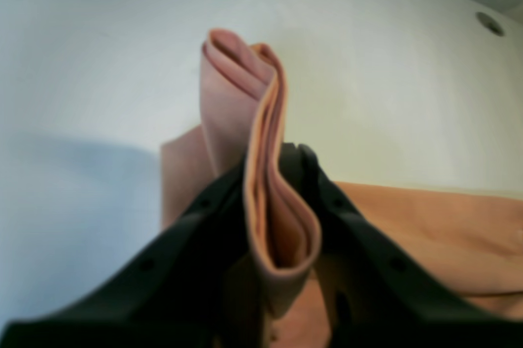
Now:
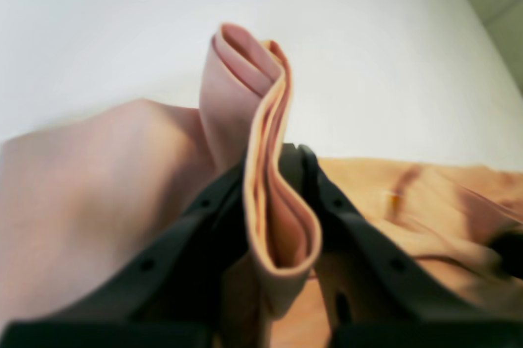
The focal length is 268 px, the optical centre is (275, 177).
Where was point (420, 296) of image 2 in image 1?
on the gripper
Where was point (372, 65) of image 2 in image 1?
[481, 116]
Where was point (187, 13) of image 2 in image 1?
[343, 76]
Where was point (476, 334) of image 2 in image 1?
on the gripper
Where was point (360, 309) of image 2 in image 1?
on the gripper
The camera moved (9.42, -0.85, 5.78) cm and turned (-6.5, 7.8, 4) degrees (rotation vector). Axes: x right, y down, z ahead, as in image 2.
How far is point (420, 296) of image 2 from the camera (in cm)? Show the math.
Same point in image 1: it moves with the camera, so can't triangulate
Estimated depth: about 5.4 cm
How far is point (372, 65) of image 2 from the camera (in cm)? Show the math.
Same point in image 1: (481, 116)
Lens distortion: small
With the camera's turn undone = (481, 116) rotated by (6.5, -7.8, -4) degrees = (429, 78)
Parallax in x = 429 - 372 = 57 px
Pixels from centre = 429 - 275 = 154 px
Depth = (focal length * move right - pixels from centre * move ahead) / parallax = (268 * 9.42 - 154 * 5.78) / 57 = (2524.56 - 890.12) / 57 = 1634.44 / 57 = 28.7 cm
